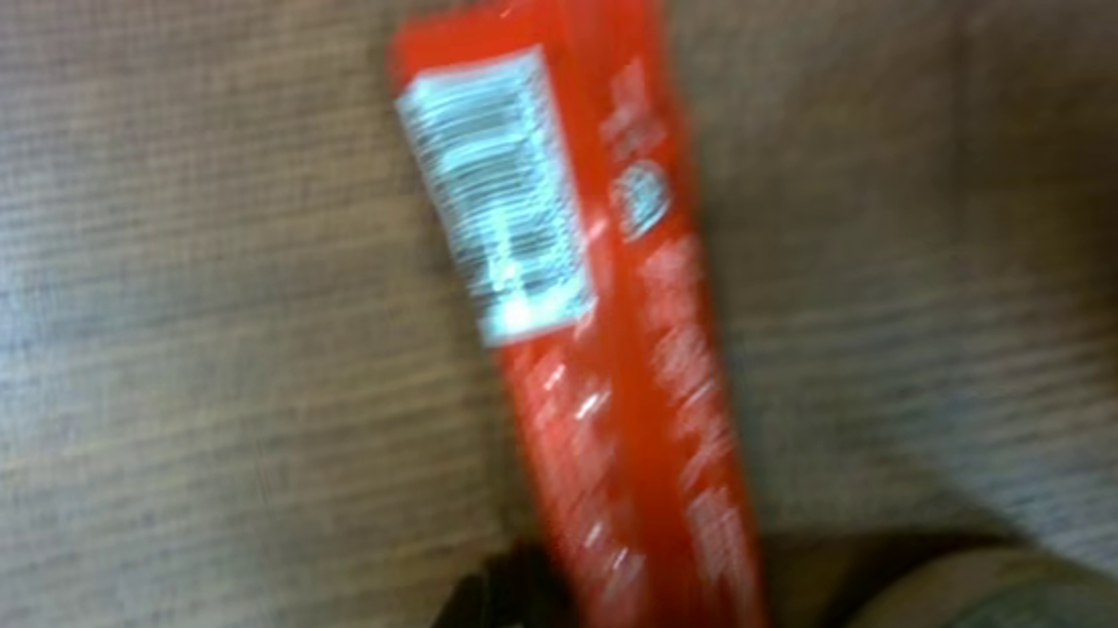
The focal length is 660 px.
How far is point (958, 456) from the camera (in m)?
0.107
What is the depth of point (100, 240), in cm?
8.2
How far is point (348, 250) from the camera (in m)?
0.087
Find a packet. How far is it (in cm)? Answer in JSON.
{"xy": [535, 102], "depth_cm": 8.1}
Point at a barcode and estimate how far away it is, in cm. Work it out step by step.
Location: (480, 118)
Edge pixels: (465, 65), (535, 332)
Apparent size = sqrt((535 - 465)^2 + (332 - 65)^2) = 276 px
Actual size: about 3.4 cm
Distance from the camera = focal length * actual size / apparent size = 660 * 3.4 / 276 = 8.1 cm
